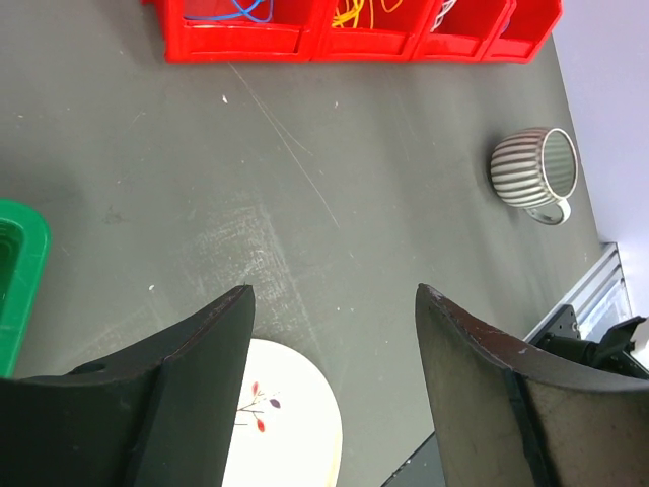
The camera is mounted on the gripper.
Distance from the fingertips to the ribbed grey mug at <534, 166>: 40.7cm.
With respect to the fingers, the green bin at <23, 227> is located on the left.
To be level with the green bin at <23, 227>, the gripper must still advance 5.1cm.
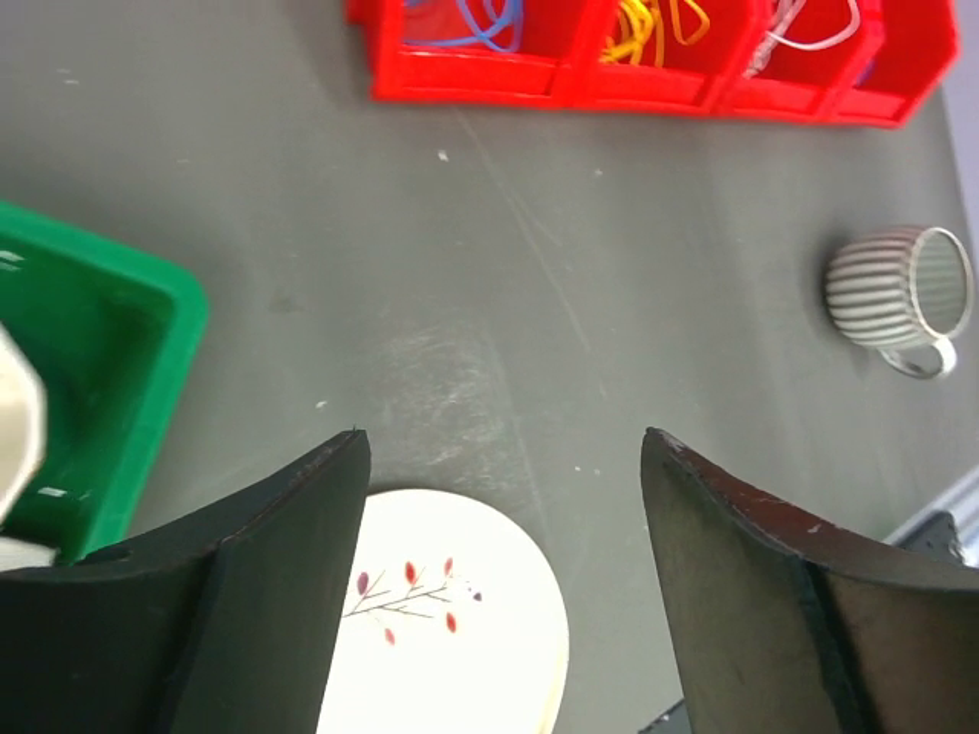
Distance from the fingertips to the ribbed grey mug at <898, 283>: 43.2cm.
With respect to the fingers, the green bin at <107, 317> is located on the left.
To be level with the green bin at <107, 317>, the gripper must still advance 10.6cm.
